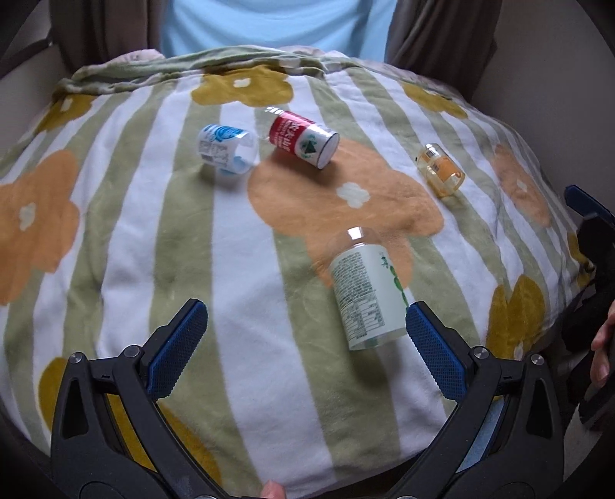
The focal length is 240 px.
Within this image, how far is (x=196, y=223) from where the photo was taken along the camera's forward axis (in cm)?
25.9

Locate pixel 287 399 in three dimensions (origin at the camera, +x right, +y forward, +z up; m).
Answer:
(-0.016, 0.166, -0.140)

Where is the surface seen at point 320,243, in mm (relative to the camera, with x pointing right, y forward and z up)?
(15, 268, -9)

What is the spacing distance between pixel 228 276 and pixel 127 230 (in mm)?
152

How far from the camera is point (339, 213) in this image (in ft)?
0.981

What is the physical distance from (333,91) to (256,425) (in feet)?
2.112

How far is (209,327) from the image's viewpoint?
0.192 m

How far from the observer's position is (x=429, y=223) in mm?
310

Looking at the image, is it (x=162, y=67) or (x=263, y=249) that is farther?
(x=162, y=67)

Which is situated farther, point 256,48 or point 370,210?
point 256,48

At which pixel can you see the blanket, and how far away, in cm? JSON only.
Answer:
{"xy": [115, 230], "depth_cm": 23.0}

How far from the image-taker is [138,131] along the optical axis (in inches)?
13.03

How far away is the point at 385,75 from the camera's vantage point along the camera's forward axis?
2.025ft

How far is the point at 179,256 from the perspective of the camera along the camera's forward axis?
0.763 feet

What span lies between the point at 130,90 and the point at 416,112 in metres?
0.757

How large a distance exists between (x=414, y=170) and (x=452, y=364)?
1.251ft

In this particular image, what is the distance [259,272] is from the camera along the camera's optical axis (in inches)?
9.25

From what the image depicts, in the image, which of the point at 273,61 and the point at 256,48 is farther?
the point at 256,48
